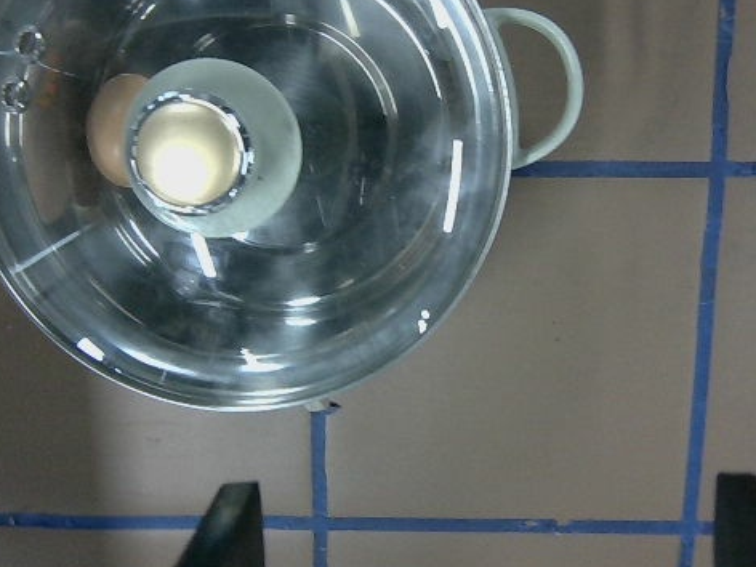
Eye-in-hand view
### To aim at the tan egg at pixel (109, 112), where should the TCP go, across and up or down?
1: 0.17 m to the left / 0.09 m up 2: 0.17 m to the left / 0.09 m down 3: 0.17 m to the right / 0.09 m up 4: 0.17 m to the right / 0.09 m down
1

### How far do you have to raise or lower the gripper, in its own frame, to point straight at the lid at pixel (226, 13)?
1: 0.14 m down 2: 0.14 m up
2

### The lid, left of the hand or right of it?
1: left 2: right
1

